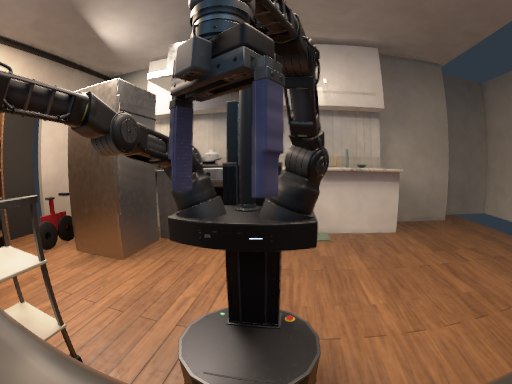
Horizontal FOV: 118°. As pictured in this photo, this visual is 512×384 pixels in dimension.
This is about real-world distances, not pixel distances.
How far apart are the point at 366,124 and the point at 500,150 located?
11.037ft

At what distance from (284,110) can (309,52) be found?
3.530 meters

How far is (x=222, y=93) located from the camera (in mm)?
256

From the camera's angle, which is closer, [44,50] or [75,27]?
[75,27]

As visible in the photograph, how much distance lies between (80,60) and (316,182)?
4810 mm

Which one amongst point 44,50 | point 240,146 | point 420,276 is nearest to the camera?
point 240,146

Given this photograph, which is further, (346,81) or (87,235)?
(346,81)

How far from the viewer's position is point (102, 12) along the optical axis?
2.124 metres

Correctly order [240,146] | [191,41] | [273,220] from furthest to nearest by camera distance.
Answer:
1. [240,146]
2. [273,220]
3. [191,41]

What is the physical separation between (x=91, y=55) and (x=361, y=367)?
518.3 cm

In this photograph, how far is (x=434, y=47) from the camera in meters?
2.853

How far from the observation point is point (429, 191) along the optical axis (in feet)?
12.160

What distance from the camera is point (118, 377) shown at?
0.818m

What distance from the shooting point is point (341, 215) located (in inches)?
130.12

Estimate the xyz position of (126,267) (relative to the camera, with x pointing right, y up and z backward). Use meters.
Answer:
(-1.266, -0.738, -2.130)

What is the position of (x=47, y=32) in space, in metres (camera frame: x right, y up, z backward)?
(-2.932, 2.243, -2.093)

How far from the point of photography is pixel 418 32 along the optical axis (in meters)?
2.565

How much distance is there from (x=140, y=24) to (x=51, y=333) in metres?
3.582

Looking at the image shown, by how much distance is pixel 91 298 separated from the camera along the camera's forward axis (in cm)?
148.3

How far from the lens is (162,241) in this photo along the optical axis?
3.018 metres

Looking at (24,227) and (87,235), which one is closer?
(87,235)

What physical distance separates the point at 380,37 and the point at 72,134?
4.422m

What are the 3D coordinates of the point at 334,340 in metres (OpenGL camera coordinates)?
(0.439, -0.831, -1.173)
